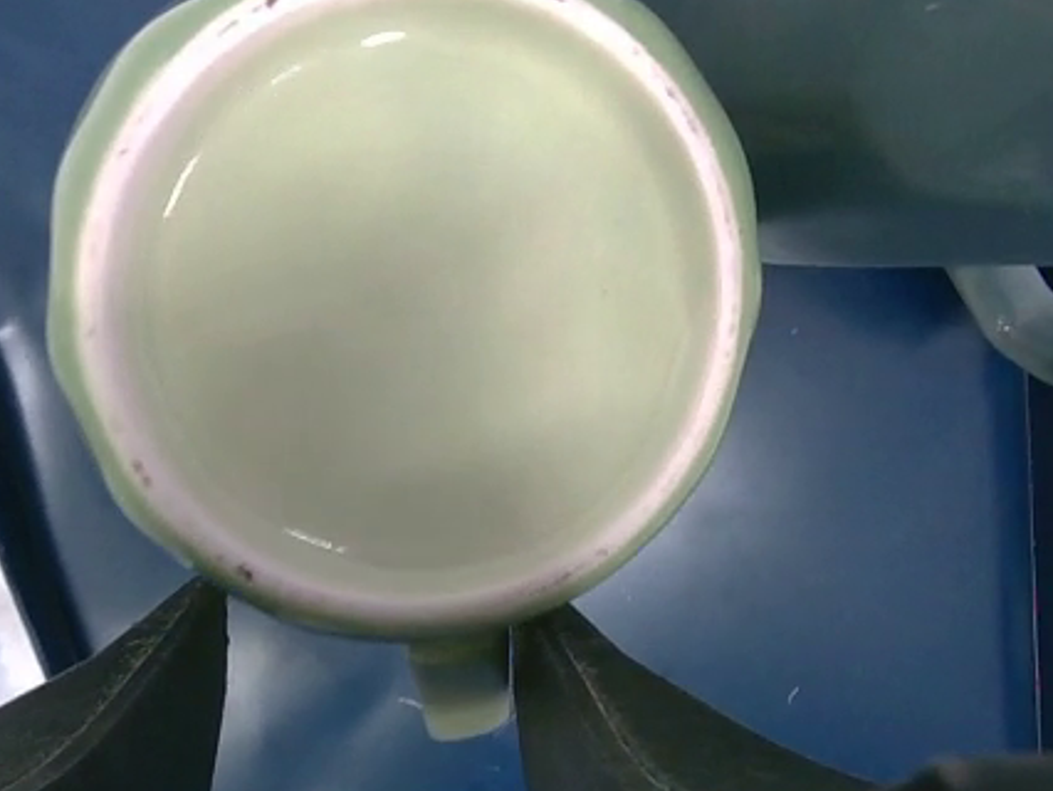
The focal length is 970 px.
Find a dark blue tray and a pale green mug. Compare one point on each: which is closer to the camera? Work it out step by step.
Dark blue tray: at (854, 579), depth: about 21.5 cm
Pale green mug: at (404, 292), depth: about 10.5 cm
Comparison: 10.5 < 21.5
Answer: pale green mug
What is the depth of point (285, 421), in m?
0.11
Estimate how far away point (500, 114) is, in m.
0.10
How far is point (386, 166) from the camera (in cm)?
10.2
